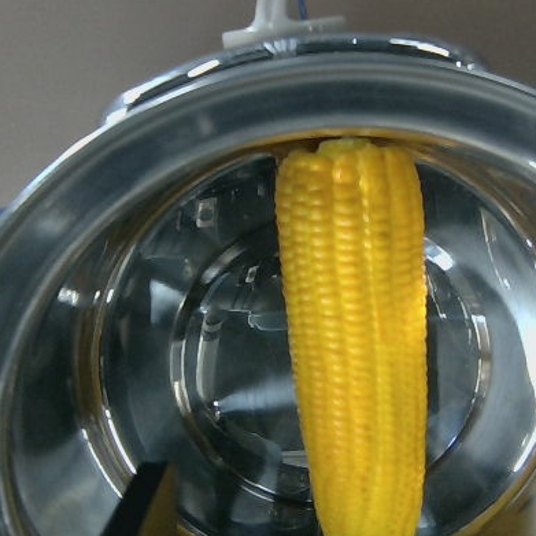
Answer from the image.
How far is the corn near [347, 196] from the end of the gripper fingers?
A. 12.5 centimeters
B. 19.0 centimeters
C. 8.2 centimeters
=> C
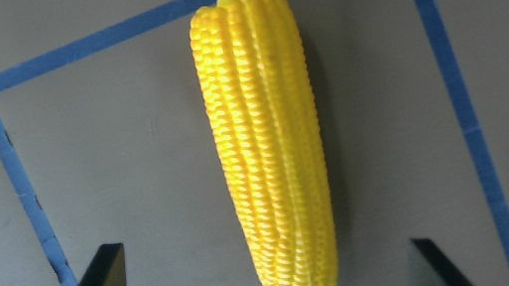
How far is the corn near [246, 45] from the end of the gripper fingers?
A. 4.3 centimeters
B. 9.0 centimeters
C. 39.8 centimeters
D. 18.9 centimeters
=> B
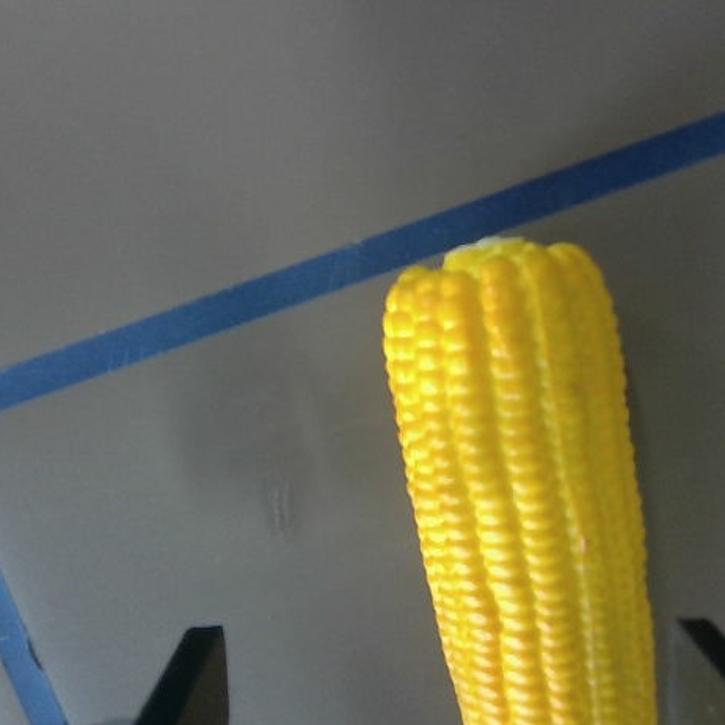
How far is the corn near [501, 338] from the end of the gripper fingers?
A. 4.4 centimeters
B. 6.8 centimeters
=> B
